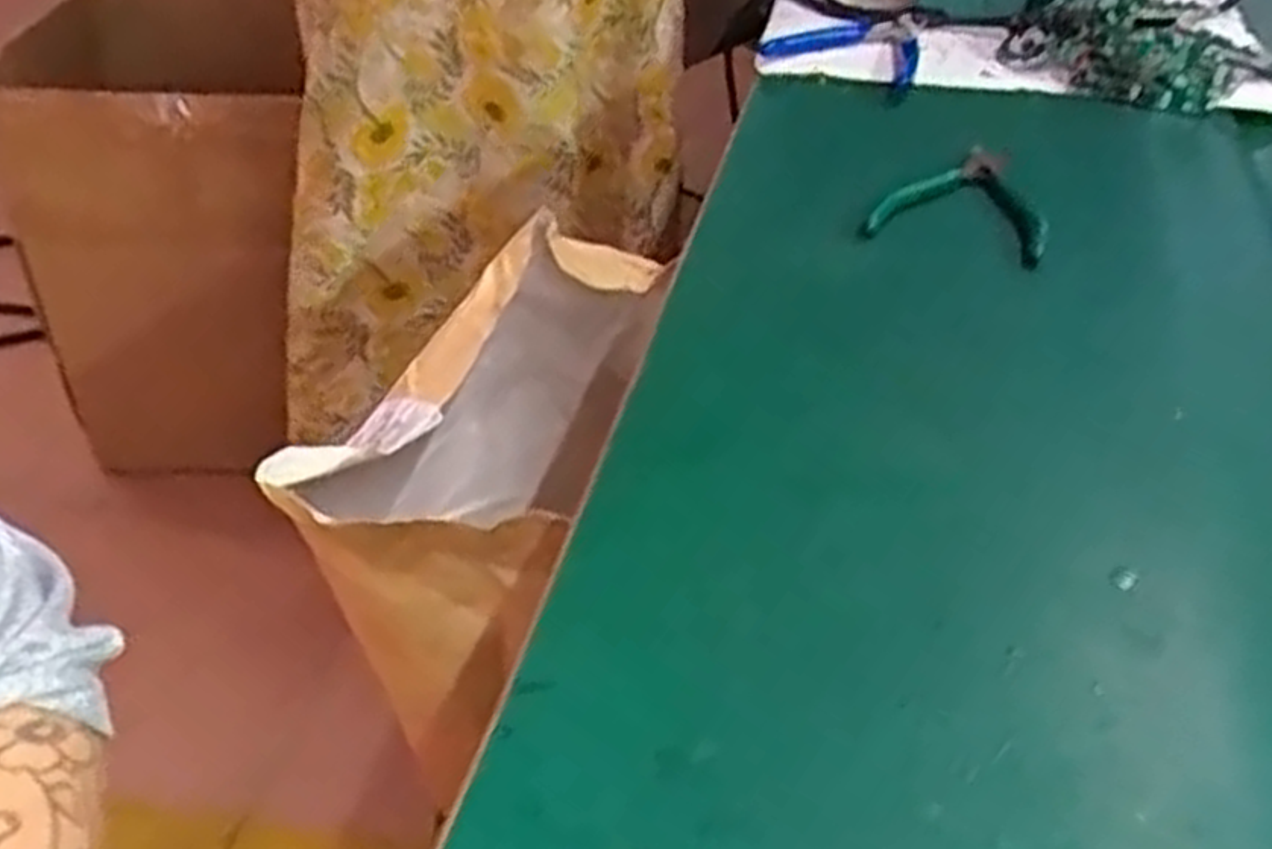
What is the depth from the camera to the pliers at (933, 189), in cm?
64.6
